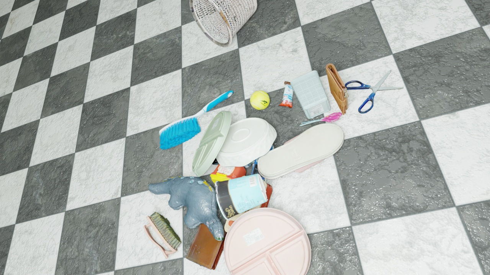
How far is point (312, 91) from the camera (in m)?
1.04
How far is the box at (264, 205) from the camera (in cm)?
101.4
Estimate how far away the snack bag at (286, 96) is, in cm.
116.2
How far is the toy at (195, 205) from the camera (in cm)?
107.2
